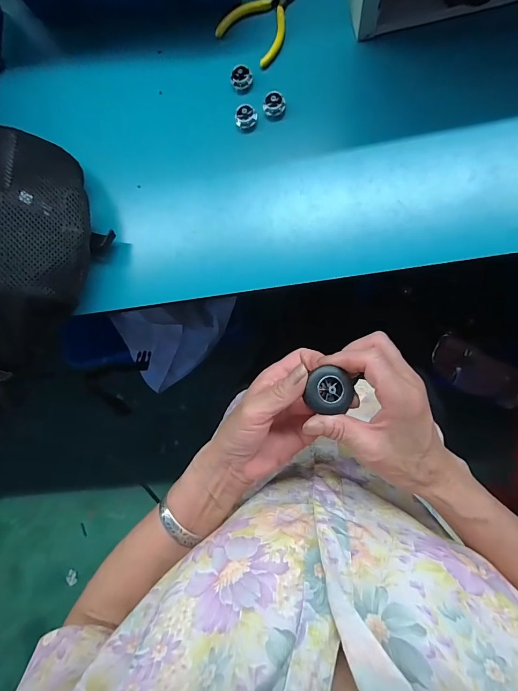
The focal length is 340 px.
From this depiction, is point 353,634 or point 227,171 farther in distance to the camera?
point 227,171

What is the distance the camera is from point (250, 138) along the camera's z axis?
399 millimetres

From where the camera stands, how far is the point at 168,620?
201mm

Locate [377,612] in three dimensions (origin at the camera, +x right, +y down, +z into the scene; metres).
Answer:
(0.068, 0.152, 0.192)

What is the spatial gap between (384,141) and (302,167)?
0.09m

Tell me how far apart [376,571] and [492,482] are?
949 millimetres

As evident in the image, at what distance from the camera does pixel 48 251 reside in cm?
34.9

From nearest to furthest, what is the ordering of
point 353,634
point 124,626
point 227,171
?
point 353,634 < point 124,626 < point 227,171

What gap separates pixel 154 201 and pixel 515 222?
401mm

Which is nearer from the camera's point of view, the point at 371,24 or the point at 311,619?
the point at 311,619

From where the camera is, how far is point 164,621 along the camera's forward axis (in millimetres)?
201

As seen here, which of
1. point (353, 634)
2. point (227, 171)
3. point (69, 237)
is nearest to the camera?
point (353, 634)

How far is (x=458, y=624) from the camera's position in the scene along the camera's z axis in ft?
0.61

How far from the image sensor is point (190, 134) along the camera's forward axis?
1.346 feet

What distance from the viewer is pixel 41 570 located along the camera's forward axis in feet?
3.70

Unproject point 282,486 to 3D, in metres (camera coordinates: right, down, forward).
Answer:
(0.023, 0.135, 0.321)

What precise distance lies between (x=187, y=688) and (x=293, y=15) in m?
0.61

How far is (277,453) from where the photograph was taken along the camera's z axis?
288 millimetres

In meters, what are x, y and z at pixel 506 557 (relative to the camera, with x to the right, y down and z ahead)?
(0.182, 0.156, 0.246)

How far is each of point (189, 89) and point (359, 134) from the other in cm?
21.7

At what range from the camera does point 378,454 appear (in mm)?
242

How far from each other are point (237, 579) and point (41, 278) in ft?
1.07
